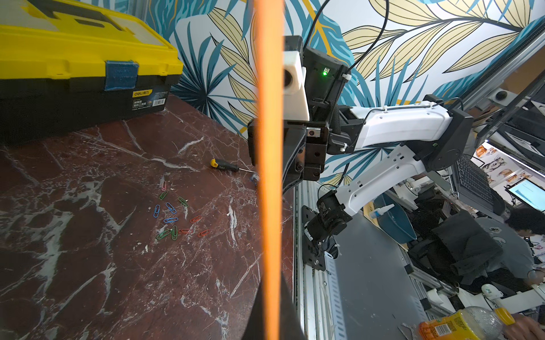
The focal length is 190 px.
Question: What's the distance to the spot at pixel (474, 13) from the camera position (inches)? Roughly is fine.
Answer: 21 in.

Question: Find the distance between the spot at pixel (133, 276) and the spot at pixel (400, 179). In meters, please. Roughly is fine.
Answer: 0.55 m.

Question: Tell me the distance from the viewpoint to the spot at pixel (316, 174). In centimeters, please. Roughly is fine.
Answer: 25 cm.

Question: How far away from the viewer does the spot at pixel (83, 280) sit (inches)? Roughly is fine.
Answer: 10 in.

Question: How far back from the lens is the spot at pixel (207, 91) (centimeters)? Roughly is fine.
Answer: 72 cm.

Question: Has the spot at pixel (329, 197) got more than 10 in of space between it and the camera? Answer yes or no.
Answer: Yes.

